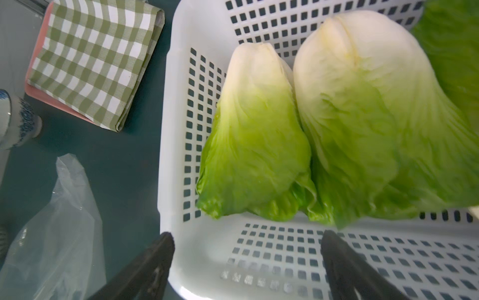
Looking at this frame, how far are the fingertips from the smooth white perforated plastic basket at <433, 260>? 14.2 cm
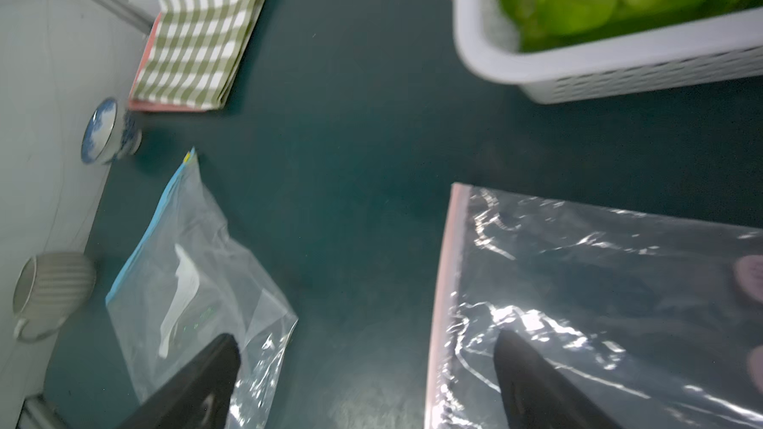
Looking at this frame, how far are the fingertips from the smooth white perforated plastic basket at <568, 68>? 15.1 cm
